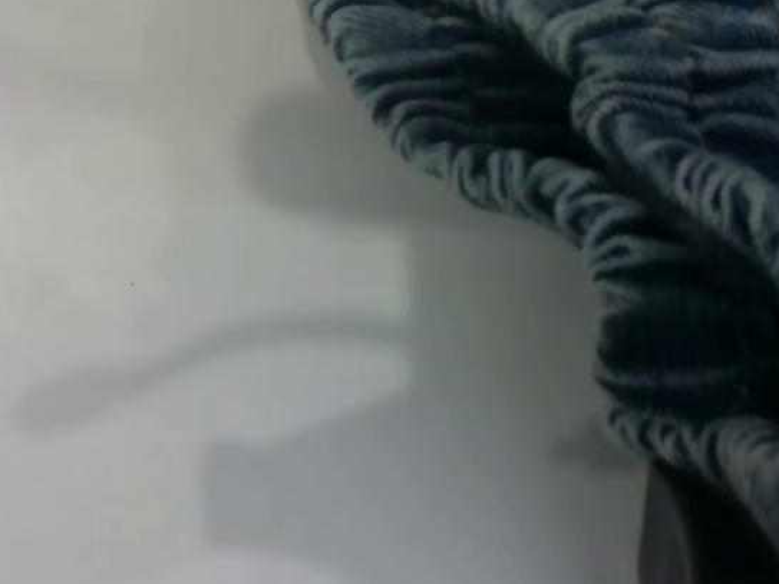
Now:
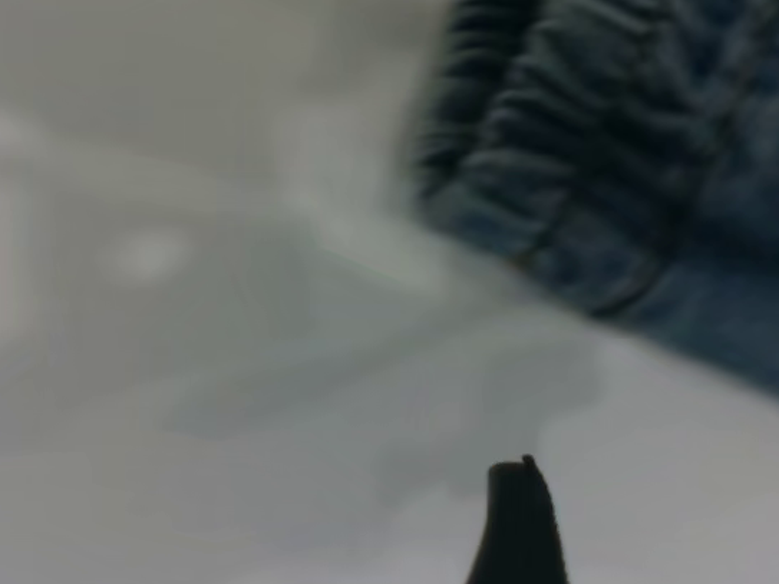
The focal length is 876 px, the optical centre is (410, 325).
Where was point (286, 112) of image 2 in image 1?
out of view
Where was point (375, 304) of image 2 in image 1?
[277, 69]
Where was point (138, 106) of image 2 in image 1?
out of view
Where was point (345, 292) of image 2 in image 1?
[243, 59]
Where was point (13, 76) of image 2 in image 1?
out of view
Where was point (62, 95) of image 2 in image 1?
out of view
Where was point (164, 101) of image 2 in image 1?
out of view
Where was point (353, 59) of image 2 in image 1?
out of view
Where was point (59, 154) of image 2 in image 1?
out of view
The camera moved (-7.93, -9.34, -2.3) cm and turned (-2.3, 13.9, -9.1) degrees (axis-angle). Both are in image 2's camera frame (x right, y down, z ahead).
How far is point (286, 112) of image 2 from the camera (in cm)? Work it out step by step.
In image 1: out of view, so can't triangulate
Estimated depth ~ 26.2 cm
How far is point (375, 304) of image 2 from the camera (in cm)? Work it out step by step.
In image 1: (277, 69)
Lens distortion: small
Corrected for the turn = (277, 69) rotated by (2.3, -13.9, 9.1) degrees = (94, -25)
Parallax in y = -25 - 304 = -329 px
Pixels from centre = -25 - 325 = -350 px
Depth = (focal length * move down - pixels from centre * move ahead) / parallax = (876 * (-9.34) - (-350) * (-2.3)) / (-329) = (-8181.84 - 805) / (-329) = -8986.84 / (-329) = 27.3 cm
